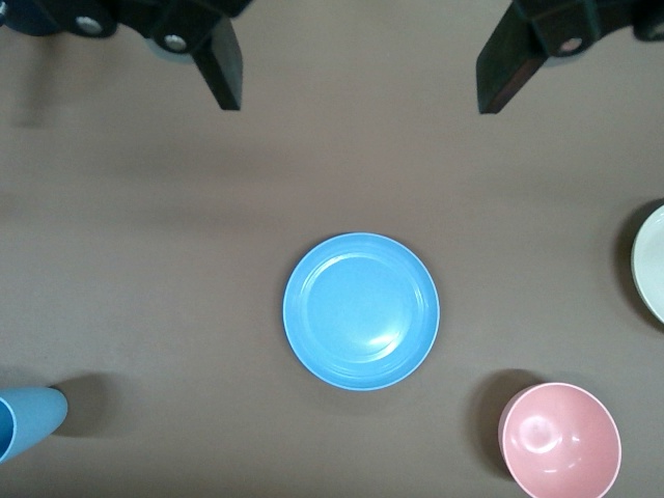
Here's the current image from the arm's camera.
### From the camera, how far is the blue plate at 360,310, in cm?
Roughly 52.9 centimetres.

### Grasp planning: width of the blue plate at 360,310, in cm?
It measures about 20.1 centimetres.

